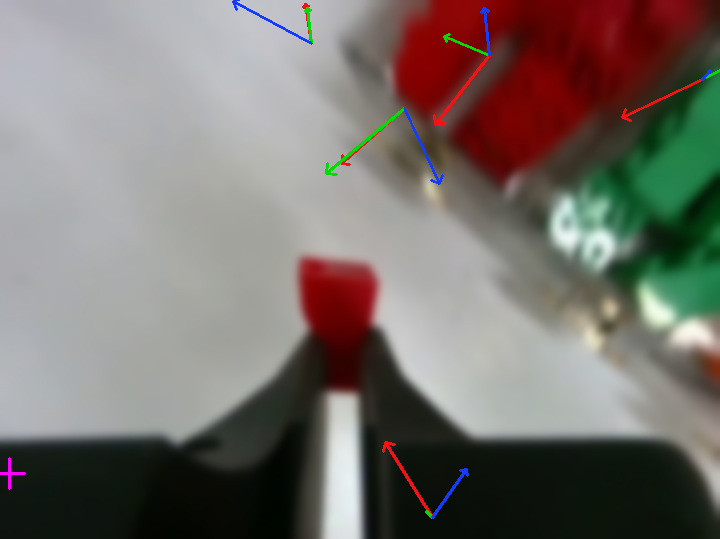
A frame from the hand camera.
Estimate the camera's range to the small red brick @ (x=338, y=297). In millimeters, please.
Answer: 131 millimeters
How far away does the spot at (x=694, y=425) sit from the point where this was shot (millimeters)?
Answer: 220 millimeters
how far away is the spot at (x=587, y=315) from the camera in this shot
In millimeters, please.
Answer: 179 millimeters
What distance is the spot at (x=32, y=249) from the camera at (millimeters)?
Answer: 247 millimeters
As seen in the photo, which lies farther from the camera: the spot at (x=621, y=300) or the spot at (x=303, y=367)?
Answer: The spot at (x=621, y=300)
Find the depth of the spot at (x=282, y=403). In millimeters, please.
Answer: 92 millimeters
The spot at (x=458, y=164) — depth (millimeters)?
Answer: 184 millimeters
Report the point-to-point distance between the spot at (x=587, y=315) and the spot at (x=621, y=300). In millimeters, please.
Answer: 26 millimeters
